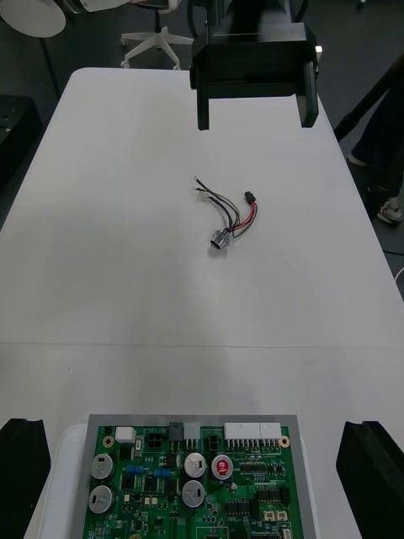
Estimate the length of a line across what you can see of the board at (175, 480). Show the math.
Actual size ≈ 16.7 cm
Endpoints: (91, 480), (295, 480)
Size in pixels = 295 − 91 = 204 px
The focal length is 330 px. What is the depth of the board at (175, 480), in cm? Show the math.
Distance = focal length × actual size / size in pixels = 330 × 16.7 / 204 = 27.0 cm
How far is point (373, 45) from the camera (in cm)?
295.0
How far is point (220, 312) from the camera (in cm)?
53.0
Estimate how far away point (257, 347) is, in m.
0.498
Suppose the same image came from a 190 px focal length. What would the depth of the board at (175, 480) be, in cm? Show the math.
Distance = focal length × actual size / size in pixels = 190 × 16.7 / 204 = 15.6 cm
